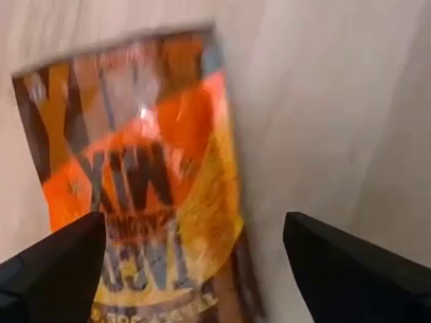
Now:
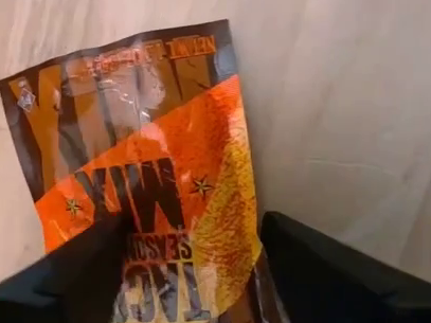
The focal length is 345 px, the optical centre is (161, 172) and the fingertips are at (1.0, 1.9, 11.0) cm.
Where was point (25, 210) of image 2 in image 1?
[25, 189]
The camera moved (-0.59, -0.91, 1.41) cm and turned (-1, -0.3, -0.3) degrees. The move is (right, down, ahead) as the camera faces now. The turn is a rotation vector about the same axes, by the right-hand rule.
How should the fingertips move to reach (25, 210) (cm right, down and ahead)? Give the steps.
Match in image 1: (25, 189)
Lens distortion: small
Corrected for the turn = (25, 189) rotated by (1, 0.3, 0.3) degrees = (27, 182)
Parallax in y = 182 - 210 = -28 px
Pixels from centre = 182 - 172 = 10 px
Depth = (focal length * move down - pixels from centre * move ahead) / parallax = (345 * (-0.91) - 10 * 1.41) / (-28) = (-313.95 - 14.1) / (-28) = -328.05 / (-28) = 11.7 cm
Right of the camera = (x - centre x) * depth / focal length = (25 - 161) * 11.7 / 345 = -4.6 cm
Down from the camera = (y - centre y) * depth / focal length = (210 - 172) * 11.7 / 345 = 1.3 cm
From the fingertips = (right, down, depth) - fingertips = (-4.6, 1.3, 11.7) - (1.0, 1.9, 11.0) = (-5.6, -0.6, 0.7) cm
Between the fingers? no
